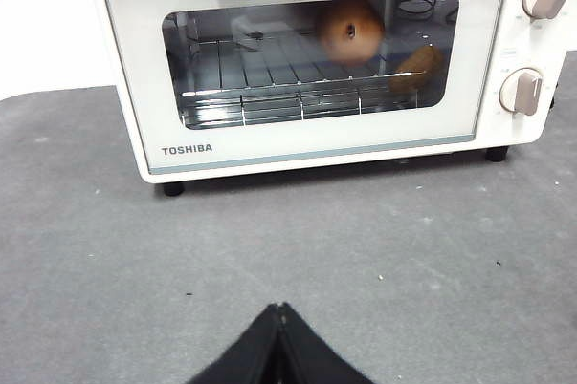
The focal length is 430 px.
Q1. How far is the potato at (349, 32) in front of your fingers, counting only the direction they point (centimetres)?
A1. 26.9

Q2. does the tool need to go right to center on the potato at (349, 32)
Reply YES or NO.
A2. YES

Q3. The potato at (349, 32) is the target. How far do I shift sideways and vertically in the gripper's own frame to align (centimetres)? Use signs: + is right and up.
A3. [5.5, 9.7]

